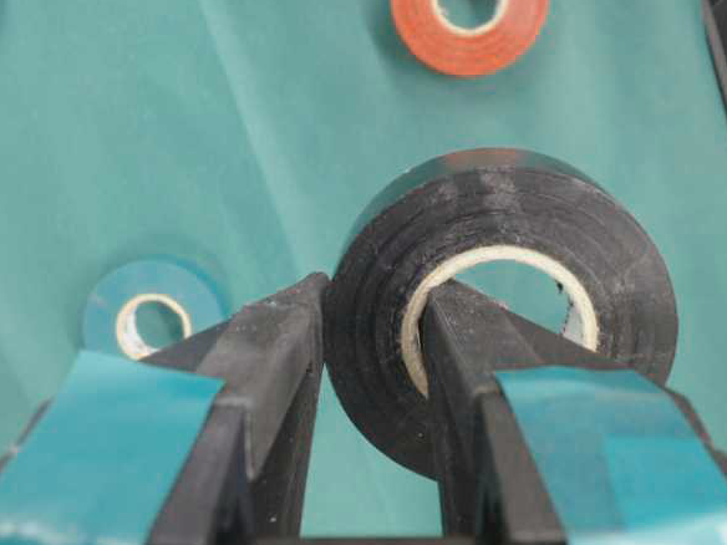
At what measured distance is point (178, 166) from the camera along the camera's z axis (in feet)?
1.34

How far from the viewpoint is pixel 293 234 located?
0.41m

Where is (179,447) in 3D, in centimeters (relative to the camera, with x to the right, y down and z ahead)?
(-1.8, 1.8, 7.9)

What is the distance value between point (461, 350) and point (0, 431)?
1.272 ft

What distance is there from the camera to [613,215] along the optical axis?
13.5 centimetres

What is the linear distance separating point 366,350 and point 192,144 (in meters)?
0.28

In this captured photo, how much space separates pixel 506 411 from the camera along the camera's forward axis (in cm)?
9.1

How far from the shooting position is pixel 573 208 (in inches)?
5.32

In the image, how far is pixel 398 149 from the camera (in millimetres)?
406

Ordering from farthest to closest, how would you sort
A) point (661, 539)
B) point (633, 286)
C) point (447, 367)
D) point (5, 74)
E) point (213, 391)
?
point (5, 74), point (633, 286), point (447, 367), point (213, 391), point (661, 539)

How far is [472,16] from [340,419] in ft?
0.73

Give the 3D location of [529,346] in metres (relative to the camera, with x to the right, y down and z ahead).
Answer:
(0.024, 0.011, 0.114)

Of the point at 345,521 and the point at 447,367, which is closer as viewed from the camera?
the point at 447,367

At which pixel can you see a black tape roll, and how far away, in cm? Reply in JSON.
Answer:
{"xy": [501, 275], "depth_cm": 41.7}

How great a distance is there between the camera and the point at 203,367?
4.11 inches

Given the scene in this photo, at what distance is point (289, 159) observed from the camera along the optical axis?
40.7 cm

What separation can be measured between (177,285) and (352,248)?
10.73 inches

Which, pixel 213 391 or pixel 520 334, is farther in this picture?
pixel 520 334
